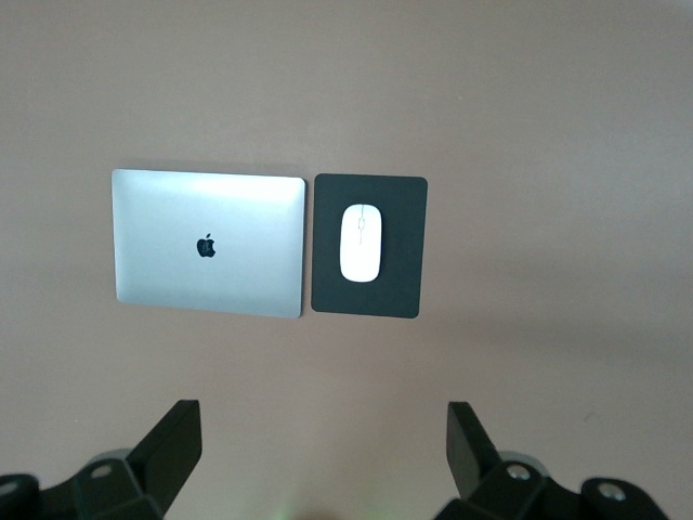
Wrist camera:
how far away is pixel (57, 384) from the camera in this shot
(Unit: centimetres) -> 71.6 centimetres
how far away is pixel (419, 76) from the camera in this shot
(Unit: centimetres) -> 57.7 centimetres
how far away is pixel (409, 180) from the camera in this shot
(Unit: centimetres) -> 60.1 centimetres
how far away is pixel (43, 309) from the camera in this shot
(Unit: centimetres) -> 69.6 centimetres
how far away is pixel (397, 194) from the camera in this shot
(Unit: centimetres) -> 60.5 centimetres
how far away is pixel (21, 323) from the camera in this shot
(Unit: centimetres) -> 70.5 centimetres
